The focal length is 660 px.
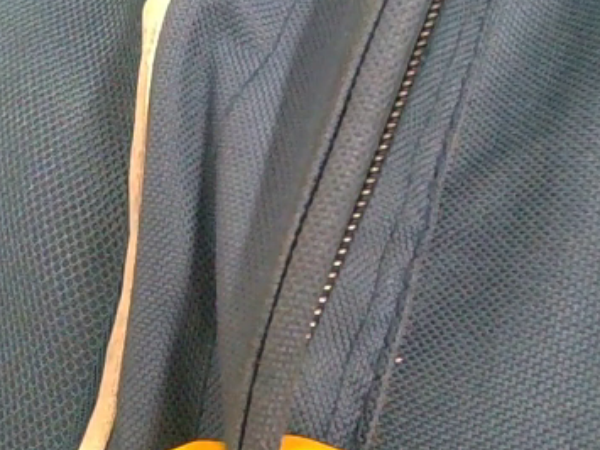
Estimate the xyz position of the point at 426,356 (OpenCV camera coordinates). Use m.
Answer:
(0.019, 0.020, 0.104)

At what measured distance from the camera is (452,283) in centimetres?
10.9

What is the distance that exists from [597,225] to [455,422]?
39 mm

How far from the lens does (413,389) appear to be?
0.102 metres

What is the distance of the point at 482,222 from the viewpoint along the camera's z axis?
0.370ft

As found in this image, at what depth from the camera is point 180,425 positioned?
0.107 metres

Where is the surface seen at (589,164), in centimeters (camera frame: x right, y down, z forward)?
(4.8, -1.0, 11.5)

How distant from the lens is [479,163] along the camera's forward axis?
116 mm

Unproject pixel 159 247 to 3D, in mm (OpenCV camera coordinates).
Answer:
(-24, 4, 110)

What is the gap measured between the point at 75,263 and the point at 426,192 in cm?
6.4

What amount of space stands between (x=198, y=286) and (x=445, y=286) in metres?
0.040

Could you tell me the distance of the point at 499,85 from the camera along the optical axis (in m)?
0.121

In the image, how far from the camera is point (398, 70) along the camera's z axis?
8.9cm

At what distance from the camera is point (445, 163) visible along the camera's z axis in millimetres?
112

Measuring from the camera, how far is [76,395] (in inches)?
4.47

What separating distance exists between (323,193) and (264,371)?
0.023 metres

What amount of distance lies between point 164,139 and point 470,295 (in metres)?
0.057

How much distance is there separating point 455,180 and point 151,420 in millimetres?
64
